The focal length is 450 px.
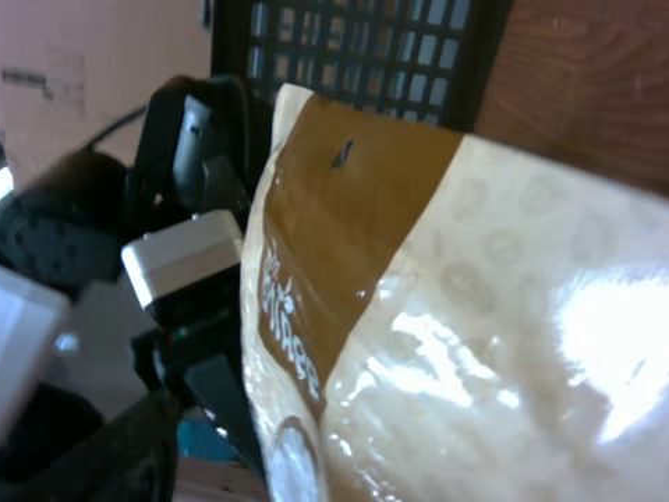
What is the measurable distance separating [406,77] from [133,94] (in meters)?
0.766

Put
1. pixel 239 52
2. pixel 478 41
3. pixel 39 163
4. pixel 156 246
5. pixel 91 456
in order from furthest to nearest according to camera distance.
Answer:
pixel 39 163 → pixel 478 41 → pixel 239 52 → pixel 156 246 → pixel 91 456

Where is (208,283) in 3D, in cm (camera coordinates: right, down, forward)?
(-4.6, 1.2, 16.5)

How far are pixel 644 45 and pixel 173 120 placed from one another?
26.7 centimetres

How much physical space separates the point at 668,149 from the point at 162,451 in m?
0.271

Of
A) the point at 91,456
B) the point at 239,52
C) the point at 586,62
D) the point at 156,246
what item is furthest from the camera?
the point at 239,52

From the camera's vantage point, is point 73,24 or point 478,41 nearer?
point 478,41

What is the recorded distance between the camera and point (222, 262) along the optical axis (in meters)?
0.160

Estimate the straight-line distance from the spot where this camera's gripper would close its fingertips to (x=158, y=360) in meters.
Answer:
0.127

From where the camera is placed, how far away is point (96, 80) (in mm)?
966

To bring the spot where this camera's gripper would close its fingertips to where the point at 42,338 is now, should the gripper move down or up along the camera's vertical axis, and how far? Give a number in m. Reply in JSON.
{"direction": "down", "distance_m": 0.022}

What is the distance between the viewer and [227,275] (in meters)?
0.167

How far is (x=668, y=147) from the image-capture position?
0.234 metres

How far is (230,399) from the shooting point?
0.618ft

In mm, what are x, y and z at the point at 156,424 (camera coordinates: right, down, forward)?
(-33, 32, 84)

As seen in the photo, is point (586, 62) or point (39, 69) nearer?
point (586, 62)

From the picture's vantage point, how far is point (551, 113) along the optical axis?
0.338 metres

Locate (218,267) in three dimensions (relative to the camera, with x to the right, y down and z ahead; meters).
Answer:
(-0.041, 0.006, 0.159)

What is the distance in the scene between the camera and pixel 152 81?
0.969m

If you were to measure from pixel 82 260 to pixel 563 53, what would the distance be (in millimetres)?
354

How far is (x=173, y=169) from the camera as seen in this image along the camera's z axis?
0.239m

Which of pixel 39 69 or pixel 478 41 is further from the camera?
pixel 39 69

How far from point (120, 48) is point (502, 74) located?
83.8 cm

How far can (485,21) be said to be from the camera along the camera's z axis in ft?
1.413

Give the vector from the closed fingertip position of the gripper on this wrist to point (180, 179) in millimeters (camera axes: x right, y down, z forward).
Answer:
(-82, -73, 145)

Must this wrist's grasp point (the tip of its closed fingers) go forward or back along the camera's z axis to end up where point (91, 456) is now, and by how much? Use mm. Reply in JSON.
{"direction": "back", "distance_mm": 29}

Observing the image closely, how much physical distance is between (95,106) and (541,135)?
3.163 feet
